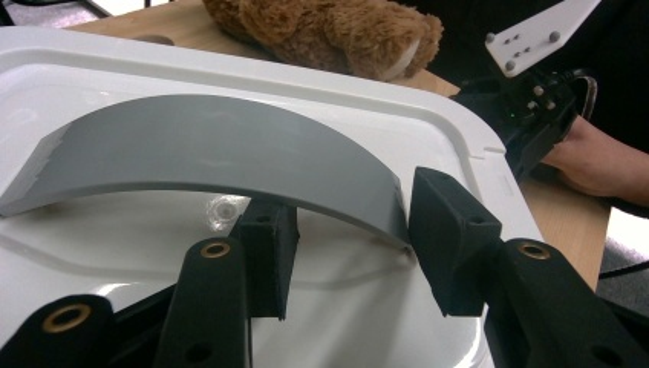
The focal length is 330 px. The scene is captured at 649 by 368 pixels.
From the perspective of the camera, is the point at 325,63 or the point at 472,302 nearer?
the point at 472,302

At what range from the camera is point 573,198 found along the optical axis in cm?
33.7

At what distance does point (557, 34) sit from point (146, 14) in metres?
0.47

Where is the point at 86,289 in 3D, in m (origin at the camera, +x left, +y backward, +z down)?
(0.064, -0.088, 0.028)

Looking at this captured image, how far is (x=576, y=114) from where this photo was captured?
0.27 metres

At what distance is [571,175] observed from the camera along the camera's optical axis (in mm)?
297

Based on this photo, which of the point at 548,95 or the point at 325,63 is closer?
the point at 548,95

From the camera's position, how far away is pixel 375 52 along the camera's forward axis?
0.912 feet

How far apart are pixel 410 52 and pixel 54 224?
0.27m

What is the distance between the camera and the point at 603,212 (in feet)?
1.09

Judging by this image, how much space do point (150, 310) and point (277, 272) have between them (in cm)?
2.5

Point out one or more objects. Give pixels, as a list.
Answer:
- grey handle (213,157)

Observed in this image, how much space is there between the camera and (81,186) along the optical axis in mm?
73

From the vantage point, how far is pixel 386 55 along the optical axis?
10.84 inches

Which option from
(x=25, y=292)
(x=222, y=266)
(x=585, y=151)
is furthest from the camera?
(x=585, y=151)

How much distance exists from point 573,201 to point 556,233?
56mm

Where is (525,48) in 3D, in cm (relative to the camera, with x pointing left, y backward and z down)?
(-14.5, -23.7, -9.8)

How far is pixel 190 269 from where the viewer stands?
0.06 meters
